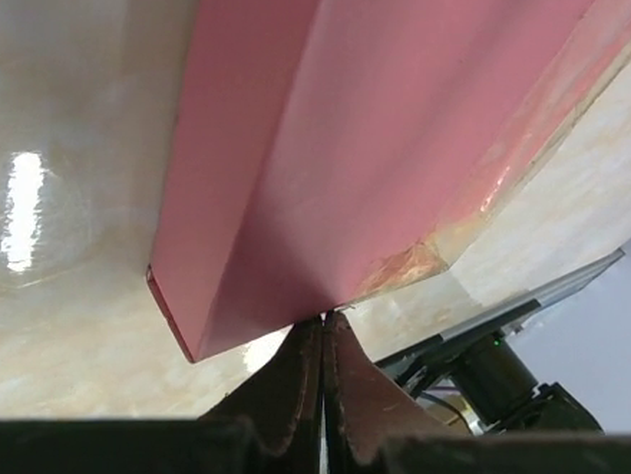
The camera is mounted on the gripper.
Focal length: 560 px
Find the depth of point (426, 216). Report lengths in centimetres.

13.6 cm

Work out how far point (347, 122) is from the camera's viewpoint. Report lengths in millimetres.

85 mm

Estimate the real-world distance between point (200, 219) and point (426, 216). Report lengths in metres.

0.059 m

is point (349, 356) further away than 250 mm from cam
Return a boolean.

false

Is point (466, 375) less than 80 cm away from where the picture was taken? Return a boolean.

true

